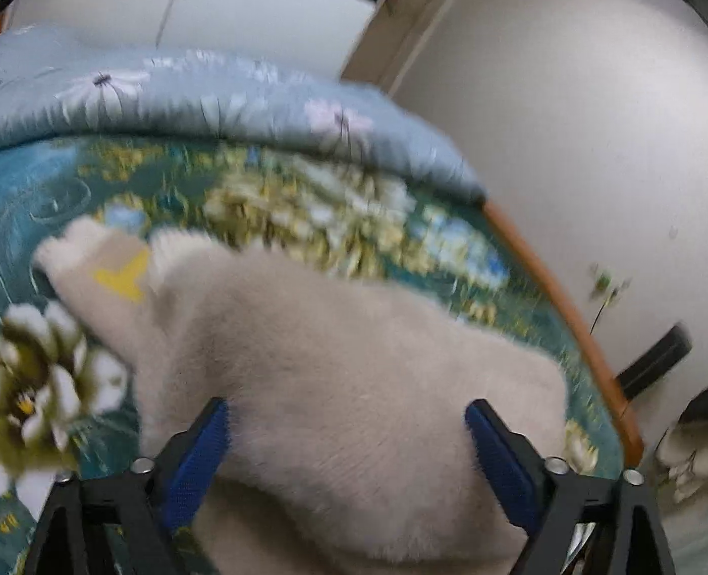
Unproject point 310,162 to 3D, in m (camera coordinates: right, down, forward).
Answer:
(-0.071, -0.213, 0.489)

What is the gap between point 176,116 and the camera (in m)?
0.371

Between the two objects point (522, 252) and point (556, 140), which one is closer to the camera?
point (522, 252)

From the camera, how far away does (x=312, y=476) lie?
3.35 inches

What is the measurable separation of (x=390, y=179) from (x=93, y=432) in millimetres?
588

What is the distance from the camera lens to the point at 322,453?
0.289 feet

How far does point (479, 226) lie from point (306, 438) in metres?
0.615

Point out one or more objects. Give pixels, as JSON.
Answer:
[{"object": "blurred beige fleece garment", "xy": [349, 400]}]

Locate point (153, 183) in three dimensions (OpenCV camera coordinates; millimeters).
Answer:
(-241, -133, 304)

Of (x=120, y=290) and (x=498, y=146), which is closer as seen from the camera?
(x=120, y=290)

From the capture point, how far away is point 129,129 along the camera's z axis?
35.4 centimetres

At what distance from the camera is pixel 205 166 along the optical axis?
14.40 inches

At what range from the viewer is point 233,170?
0.383 meters

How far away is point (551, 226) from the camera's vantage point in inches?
59.80

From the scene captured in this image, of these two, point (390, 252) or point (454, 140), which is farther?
point (454, 140)

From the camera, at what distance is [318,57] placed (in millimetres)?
1361

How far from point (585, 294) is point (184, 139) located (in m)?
1.783

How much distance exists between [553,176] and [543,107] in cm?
52.0
